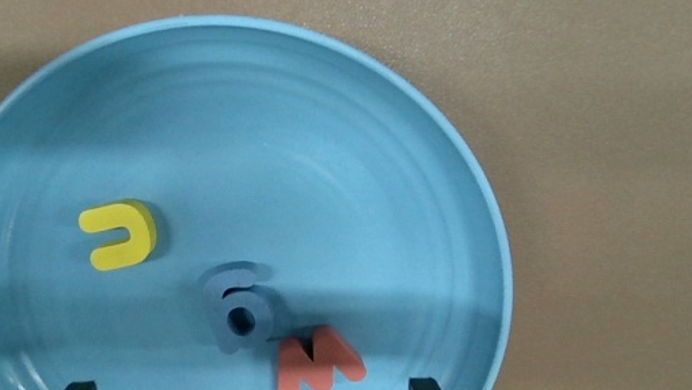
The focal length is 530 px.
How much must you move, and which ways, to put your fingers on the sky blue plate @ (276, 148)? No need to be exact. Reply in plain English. 6 millimeters to the right, 73 millimeters up and 32 millimeters forward, gripper frame.
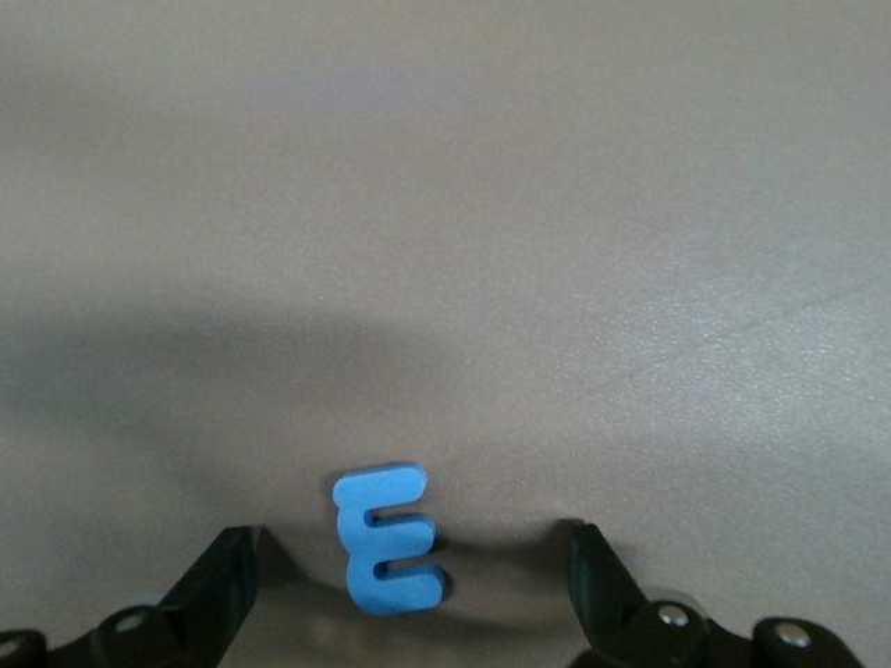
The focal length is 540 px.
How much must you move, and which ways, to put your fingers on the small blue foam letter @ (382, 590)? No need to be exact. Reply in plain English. 7 millimeters to the left, 5 millimeters down and 23 millimeters back, gripper frame.
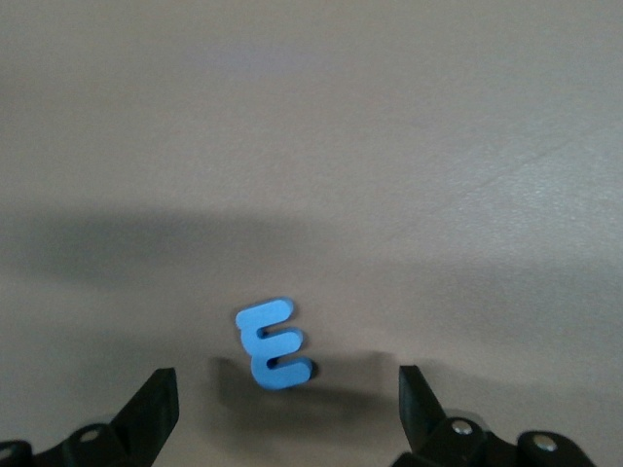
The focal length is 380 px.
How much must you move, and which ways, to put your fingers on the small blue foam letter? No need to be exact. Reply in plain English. 10 millimeters to the left, 12 millimeters up and 0 millimeters forward, gripper frame.
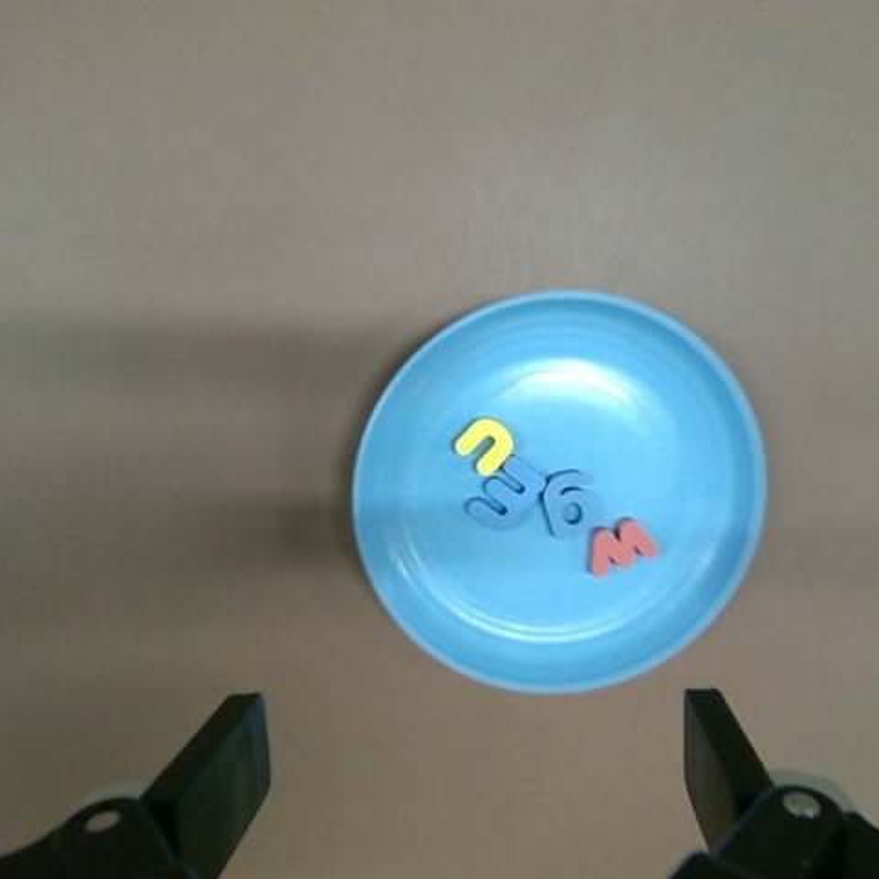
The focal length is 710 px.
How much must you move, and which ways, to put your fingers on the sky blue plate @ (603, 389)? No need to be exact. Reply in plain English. 53 millimeters to the right, 63 millimeters up and 205 millimeters forward, gripper frame.
